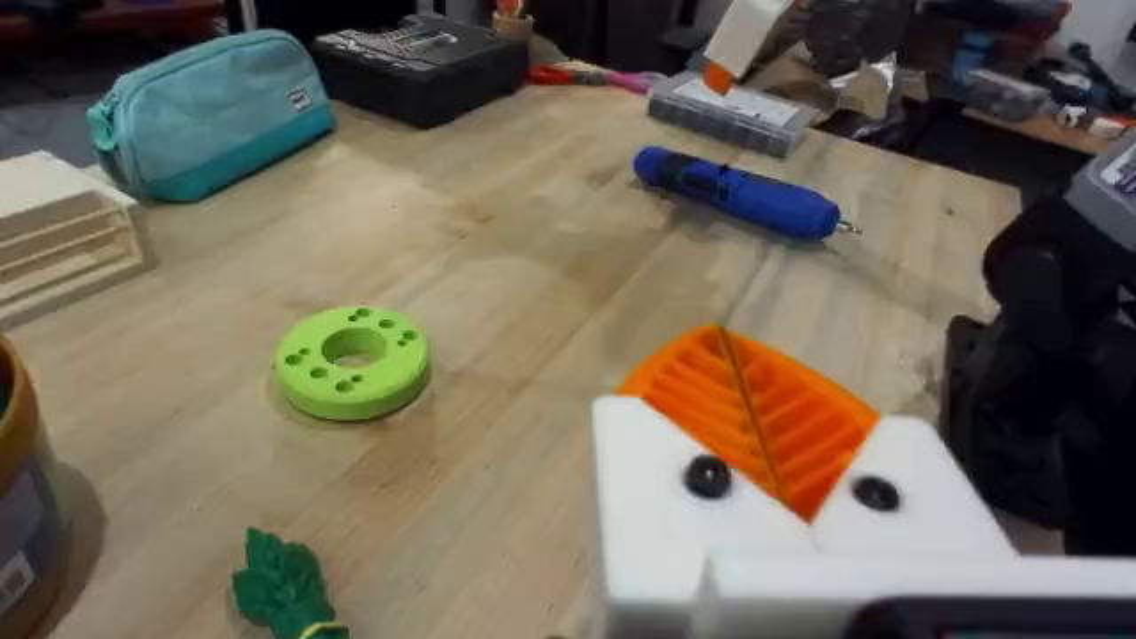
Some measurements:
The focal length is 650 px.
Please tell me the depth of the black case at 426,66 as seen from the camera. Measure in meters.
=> 0.692
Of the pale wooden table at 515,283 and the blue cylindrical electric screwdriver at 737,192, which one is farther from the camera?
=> blue cylindrical electric screwdriver
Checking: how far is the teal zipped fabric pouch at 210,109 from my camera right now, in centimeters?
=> 53.7
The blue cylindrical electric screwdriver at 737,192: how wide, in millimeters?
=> 45
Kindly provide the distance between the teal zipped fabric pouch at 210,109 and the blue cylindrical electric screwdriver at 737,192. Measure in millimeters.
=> 469
